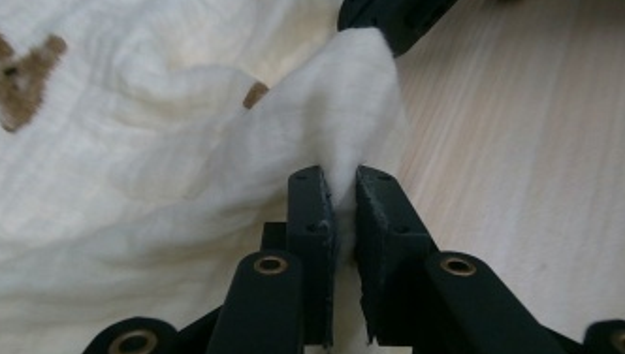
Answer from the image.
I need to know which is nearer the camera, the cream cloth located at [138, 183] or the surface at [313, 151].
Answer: the surface at [313, 151]
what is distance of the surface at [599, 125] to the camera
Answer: 155 mm
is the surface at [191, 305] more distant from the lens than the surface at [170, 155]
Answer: no
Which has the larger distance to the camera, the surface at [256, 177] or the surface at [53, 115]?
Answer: the surface at [53, 115]
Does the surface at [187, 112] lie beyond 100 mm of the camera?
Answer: yes
